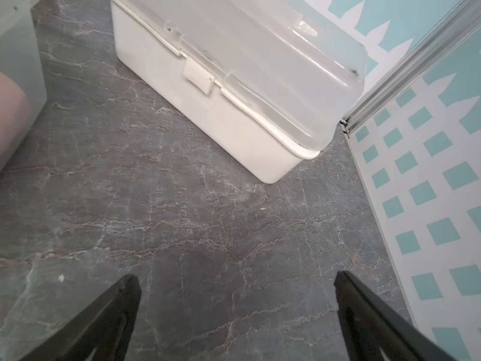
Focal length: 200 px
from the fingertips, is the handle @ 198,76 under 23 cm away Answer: yes
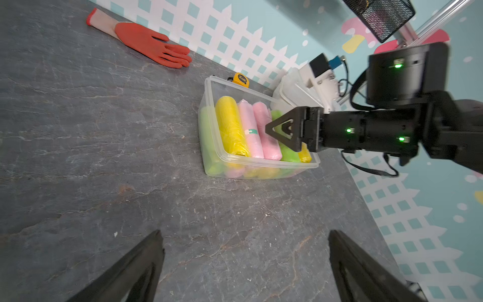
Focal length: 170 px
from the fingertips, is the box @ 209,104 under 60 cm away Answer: yes
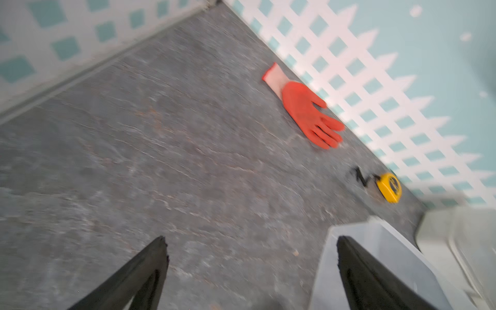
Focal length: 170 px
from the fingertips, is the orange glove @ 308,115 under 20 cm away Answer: no
